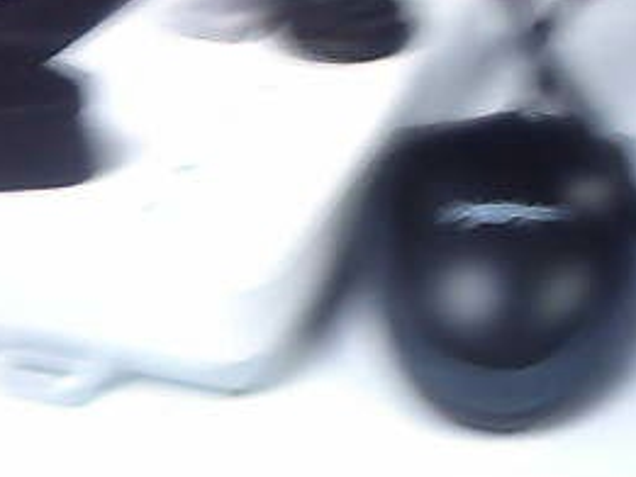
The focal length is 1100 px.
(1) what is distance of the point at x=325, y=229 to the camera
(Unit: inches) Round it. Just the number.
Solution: 9
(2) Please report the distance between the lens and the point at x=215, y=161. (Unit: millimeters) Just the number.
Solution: 250
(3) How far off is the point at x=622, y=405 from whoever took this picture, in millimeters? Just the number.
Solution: 211
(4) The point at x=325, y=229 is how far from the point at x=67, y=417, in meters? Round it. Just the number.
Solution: 0.06
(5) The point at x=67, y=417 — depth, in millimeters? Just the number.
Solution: 219
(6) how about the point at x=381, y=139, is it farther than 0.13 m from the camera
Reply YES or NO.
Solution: YES
